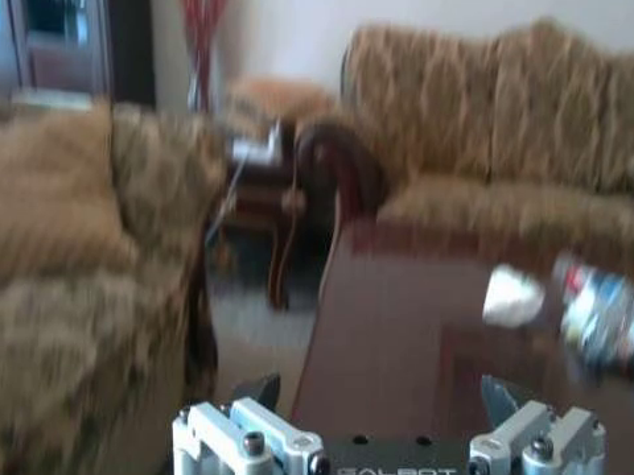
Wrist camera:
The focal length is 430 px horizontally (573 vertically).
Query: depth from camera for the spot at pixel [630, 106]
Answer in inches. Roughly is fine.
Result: The camera is 71 in from the spot at pixel [630, 106].
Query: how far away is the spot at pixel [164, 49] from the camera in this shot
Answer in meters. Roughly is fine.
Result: I'd estimate 2.44 m.
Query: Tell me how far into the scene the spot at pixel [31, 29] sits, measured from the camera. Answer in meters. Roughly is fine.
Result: It's roughly 2.18 m from the lens.
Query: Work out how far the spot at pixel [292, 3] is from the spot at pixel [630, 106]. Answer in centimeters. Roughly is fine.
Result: 169 cm
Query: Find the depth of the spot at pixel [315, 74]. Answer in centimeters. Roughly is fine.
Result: Roughly 230 cm.
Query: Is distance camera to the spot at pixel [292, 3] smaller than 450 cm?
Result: yes
